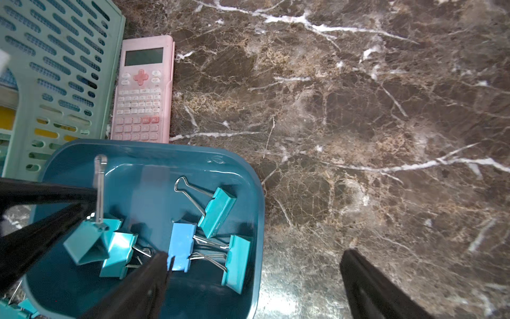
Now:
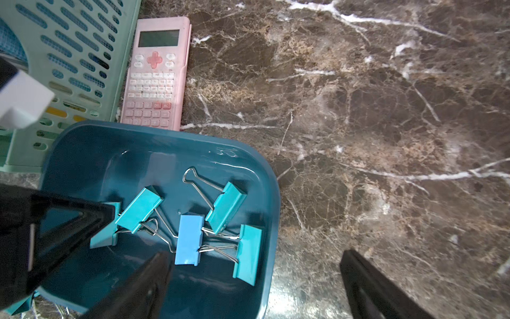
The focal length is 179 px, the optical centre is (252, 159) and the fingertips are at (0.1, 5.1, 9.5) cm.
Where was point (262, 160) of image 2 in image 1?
[245, 164]
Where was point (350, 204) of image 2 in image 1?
[333, 199]
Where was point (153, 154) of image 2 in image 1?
[144, 166]
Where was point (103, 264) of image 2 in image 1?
[98, 278]
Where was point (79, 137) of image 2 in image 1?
[71, 156]
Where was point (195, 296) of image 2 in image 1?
[190, 302]
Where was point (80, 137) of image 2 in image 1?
[71, 156]
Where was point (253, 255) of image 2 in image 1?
[241, 265]
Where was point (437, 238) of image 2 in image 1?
[413, 223]
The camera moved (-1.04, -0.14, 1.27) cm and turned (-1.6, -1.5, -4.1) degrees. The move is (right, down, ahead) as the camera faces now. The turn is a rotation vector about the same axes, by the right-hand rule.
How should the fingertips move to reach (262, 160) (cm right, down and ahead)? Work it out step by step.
Same point in image 1: (245, 164)
Lens distortion: small, but non-square pixels can throw off triangulation
Depth ≈ 15.3 cm
Right of the camera = (x − centre x) × depth ÷ focal length = (262 − 252) × 15.3 ÷ 179 = 0.9 cm
Down from the camera = (y − centre y) × depth ÷ focal length = (160 − 159) × 15.3 ÷ 179 = 0.1 cm
From the fingertips = (right, down, depth) − fingertips = (0.9, 0.1, 15.3) − (0.1, 5.1, 9.5) = (0.8, -5.0, 5.8) cm
Would closing now pinch that exact spot? no
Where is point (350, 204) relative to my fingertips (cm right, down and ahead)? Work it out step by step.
Same point in image 1: (333, 199)
Lens distortion: small
Without the rotation = (333, 199) rotated by (1.6, 1.5, 4.1) degrees = (335, 200)
Parallax in x = 335 − 350 = -15 px
Pixels from centre = 335 − 252 = 83 px
Depth = (focal length × move right − pixels from centre × move ahead) ÷ parallax = (179 × (-1.04) − 83 × 1.27) ÷ (-15) = (-186.16 − 105.41) ÷ (-15) = -291.57 ÷ (-15) = 19.4 cm
Right of the camera ≈ 10.6 cm
Down from the camera ≈ 4.5 cm
From the fingertips = (right, down, depth) − fingertips = (10.6, 4.5, 19.4) − (0.1, 5.1, 9.5) = (10.5, -0.6, 9.9) cm
Would closing now pinch that exact spot? no
